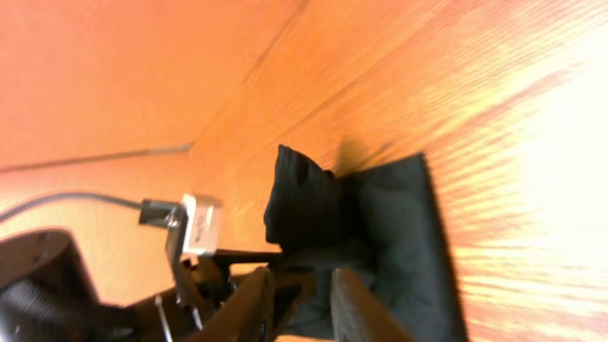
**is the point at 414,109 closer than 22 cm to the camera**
No

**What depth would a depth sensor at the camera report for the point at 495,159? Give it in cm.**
Approximately 26.0 cm

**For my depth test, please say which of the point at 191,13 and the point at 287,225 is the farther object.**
The point at 191,13

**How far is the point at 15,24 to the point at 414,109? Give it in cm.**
Approximately 48.0 cm

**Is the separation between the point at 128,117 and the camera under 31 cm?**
No

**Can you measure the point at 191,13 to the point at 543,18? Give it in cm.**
Approximately 40.3 cm

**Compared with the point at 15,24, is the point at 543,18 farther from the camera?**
No

